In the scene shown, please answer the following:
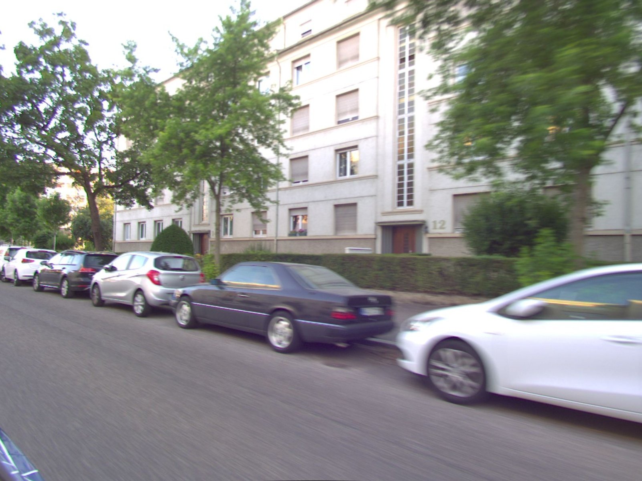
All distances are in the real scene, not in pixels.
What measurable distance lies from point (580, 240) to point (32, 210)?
1593 inches

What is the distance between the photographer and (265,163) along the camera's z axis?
52.1 feet

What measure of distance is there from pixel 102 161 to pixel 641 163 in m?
23.7

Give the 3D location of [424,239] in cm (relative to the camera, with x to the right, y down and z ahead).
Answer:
(481, -2, 1875)

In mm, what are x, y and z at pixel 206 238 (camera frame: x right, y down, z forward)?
(-8925, -127, 31182)

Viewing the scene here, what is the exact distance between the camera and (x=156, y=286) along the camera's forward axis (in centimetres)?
894

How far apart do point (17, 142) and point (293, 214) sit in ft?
45.8

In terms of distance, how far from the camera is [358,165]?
2516cm

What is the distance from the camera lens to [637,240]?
13618 mm

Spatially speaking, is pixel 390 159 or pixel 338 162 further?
pixel 338 162

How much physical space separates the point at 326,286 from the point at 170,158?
406 inches

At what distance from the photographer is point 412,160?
19708 millimetres

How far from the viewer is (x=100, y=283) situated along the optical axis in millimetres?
10255

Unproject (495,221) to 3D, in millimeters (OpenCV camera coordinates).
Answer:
(5035, -528, 11603)

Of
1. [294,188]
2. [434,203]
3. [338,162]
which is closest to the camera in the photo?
[434,203]

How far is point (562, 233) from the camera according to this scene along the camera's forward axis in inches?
446

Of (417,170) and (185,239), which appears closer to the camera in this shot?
(417,170)

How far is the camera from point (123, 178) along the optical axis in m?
25.5

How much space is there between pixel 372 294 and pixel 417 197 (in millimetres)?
17992

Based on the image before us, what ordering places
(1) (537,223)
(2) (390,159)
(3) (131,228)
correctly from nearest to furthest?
(1) (537,223)
(2) (390,159)
(3) (131,228)

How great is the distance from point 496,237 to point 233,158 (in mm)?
10438

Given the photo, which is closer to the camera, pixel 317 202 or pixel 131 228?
pixel 317 202

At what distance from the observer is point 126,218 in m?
39.4
